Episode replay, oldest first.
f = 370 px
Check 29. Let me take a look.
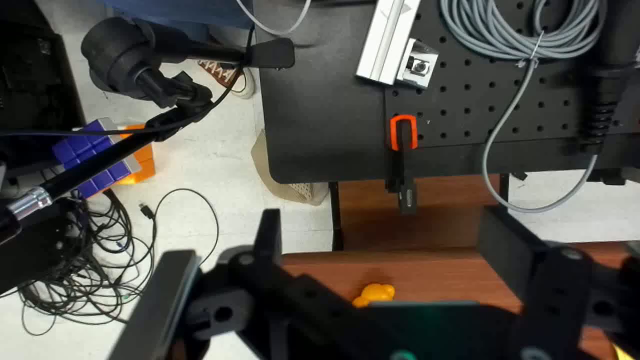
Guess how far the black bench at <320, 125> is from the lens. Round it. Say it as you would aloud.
Forty-four centimetres.
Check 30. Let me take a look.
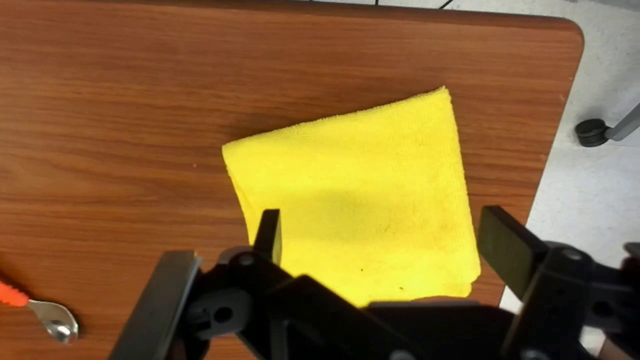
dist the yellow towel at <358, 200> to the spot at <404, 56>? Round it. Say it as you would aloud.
Ten centimetres.
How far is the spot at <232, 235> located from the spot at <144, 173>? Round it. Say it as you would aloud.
Eight centimetres.
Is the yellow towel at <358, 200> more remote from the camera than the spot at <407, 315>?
Yes.
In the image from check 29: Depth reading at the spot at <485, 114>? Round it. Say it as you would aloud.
Forty-one centimetres.
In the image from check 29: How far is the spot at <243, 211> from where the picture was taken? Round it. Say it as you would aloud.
One hundred thirty-three centimetres.
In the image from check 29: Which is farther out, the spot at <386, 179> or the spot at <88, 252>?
The spot at <88, 252>.
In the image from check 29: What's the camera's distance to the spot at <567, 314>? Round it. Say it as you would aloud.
Eight centimetres.
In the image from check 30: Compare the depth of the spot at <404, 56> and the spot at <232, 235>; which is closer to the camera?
The spot at <404, 56>.
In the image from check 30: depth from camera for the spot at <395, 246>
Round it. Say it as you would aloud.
Twenty-six centimetres.
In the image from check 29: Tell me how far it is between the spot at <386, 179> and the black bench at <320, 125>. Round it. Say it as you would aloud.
Ten centimetres.
